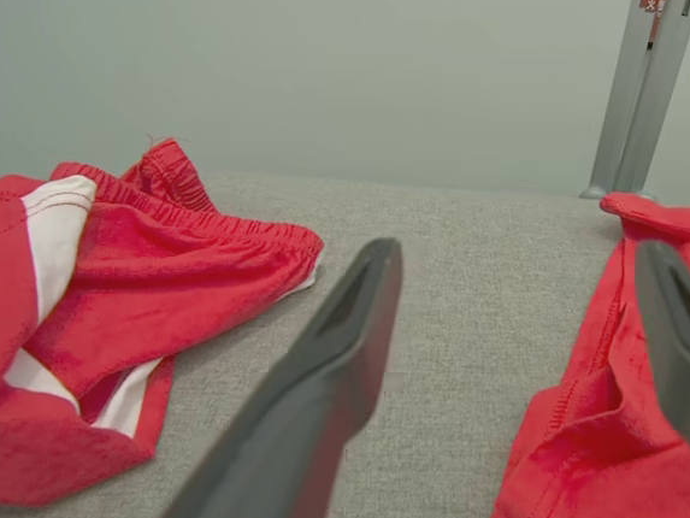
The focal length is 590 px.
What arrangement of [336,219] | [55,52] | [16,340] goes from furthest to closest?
[55,52] → [336,219] → [16,340]

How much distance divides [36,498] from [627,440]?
0.194 m

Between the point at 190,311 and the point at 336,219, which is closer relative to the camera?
the point at 190,311

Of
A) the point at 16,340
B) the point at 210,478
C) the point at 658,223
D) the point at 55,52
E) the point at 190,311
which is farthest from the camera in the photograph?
the point at 55,52

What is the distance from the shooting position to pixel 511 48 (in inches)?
24.52

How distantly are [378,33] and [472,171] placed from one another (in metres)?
0.197

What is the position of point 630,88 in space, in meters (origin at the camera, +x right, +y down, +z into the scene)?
(0.329, -0.201, 0.622)

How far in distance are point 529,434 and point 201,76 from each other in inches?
23.70

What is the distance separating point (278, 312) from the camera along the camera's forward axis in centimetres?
29.6

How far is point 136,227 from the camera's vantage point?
11.68 inches

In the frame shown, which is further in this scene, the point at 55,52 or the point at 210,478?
the point at 55,52

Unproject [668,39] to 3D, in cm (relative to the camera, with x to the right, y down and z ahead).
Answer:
(35.8, -25.0, 58.4)

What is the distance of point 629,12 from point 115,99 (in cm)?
58.9

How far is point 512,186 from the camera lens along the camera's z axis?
713 mm

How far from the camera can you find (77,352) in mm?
249

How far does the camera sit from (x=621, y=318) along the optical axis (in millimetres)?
268

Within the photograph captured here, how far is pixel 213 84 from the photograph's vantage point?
0.709 m

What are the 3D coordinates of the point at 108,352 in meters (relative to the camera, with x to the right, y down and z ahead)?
(-0.086, 0.035, 0.250)

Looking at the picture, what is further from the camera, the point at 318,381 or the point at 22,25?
the point at 22,25

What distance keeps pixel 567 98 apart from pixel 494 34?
0.114 meters

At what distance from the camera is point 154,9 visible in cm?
67.3

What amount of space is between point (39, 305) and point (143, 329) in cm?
3.6

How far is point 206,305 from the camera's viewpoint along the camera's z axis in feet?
0.898
